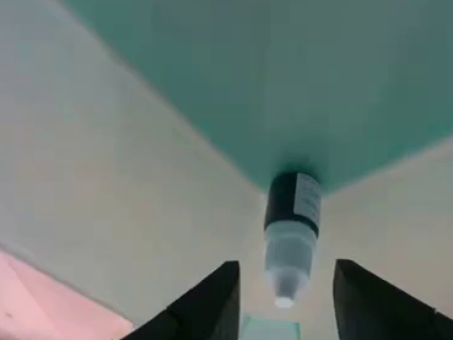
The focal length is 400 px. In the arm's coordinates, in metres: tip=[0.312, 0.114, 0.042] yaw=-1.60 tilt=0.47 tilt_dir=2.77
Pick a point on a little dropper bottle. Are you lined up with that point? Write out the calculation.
Little dropper bottle: at (290, 235)
Going straight down, the gripper lands at: (298, 223)
Offset right in the image ≈ -0.002 m
Offset up in the image ≈ -0.003 m
Image right, in the arm's axes = (cos(yaw), sin(yaw)) = (cos(-1.60), sin(-1.60)) = (-0.029, -1.000)
Image up, in the arm's axes = (-sin(yaw), cos(yaw)) = (1.000, -0.029)
Move = offset right × image right + offset up × image up = -0.002 × (-0.029, -1.000) + (-0.003) × (1.000, -0.029) = (-0.003, 0.002) m
New position = tip + move = (0.312, 0.114) + (-0.003, 0.002) = (0.309, 0.116) m
Length of the move = √((-0.003)² + 0.002²) = 0.004 m
Lined up (within 0.02 m)? 0.004 < 0.02, so yes
